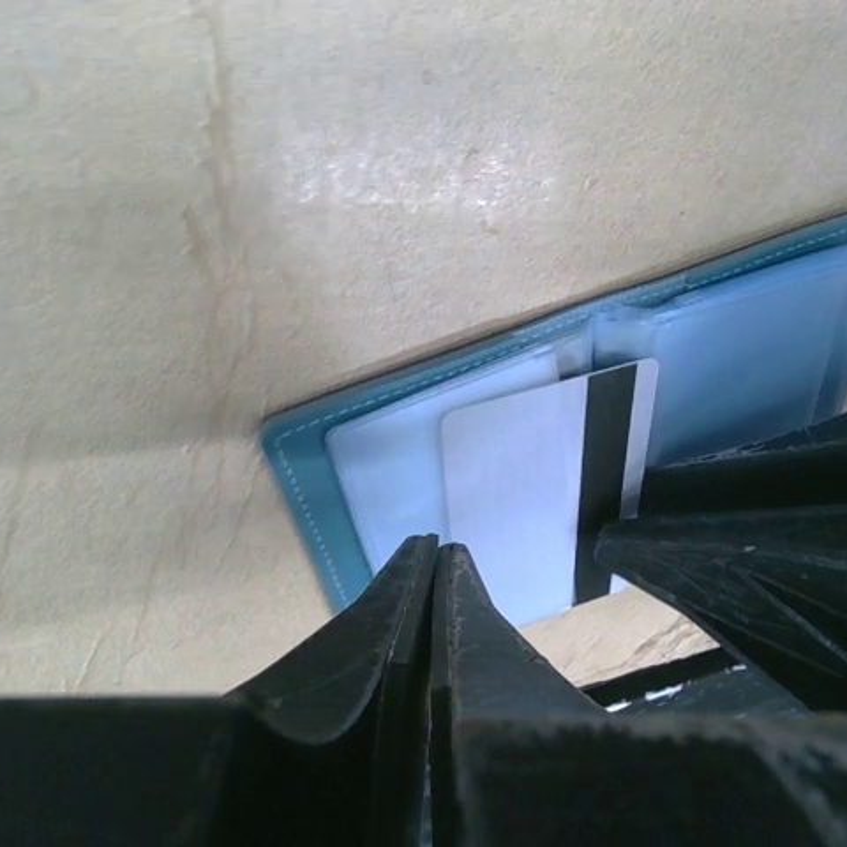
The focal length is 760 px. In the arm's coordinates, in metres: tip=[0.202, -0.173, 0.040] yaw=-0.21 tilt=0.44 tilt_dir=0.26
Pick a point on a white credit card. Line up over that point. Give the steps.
White credit card: at (546, 445)
Spot straight below the gripper: (395, 475)
Error right in the image ~ 0.036 m
Error up in the image ~ -0.002 m
Image right, in the arm's axes = (cos(yaw), sin(yaw)) = (cos(-0.21), sin(-0.21)) = (0.978, -0.208)
Image up, in the arm's axes = (-sin(yaw), cos(yaw)) = (0.208, 0.978)
Move = error right * image right + error up * image up = 0.036 * (0.978, -0.208) + (-0.002) * (0.208, 0.978) = (0.035, -0.009) m
New position = tip + move = (0.202, -0.173) + (0.035, -0.009) = (0.237, -0.182) m
Length of the move = sqrt(0.035**2 + (-0.009)**2) = 0.036 m
Lined up before moving (within 0.02 m)? 0.036 >= 0.02, so no
